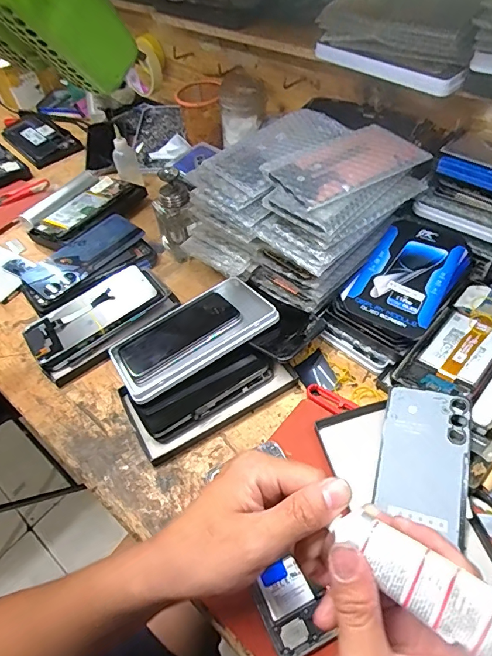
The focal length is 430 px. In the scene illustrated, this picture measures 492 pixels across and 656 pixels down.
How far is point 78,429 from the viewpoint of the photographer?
45.0 centimetres

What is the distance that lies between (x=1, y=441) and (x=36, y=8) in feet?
3.355

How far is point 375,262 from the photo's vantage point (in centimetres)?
49.3

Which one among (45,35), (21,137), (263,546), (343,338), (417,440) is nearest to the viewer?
(263,546)

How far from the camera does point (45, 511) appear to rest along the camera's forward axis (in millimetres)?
1059

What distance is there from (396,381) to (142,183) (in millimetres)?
521

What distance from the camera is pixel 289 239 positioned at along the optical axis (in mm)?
460

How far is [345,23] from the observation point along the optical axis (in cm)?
47.5

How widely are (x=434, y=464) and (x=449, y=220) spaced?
0.294m

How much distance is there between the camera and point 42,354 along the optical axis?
0.488 metres

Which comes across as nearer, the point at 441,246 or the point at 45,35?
the point at 45,35

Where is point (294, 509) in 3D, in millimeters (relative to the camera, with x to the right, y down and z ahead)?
(28, 104, 247)

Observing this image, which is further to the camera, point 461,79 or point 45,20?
point 461,79

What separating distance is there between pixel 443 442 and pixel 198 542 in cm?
24.9

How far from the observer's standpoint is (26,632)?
28.0 centimetres

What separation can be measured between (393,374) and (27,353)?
0.423 metres

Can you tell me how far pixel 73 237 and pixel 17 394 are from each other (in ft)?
0.783

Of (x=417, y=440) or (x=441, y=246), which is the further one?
(x=441, y=246)

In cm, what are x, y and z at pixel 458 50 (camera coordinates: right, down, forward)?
(20.6, -26.8, 41.2)

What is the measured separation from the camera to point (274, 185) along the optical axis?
0.464 meters

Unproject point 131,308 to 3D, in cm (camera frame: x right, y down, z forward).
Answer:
(-13.9, -2.4, 52.1)

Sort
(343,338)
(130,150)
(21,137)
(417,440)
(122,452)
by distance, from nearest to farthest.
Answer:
(417,440)
(122,452)
(343,338)
(130,150)
(21,137)

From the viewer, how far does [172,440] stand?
0.435 metres
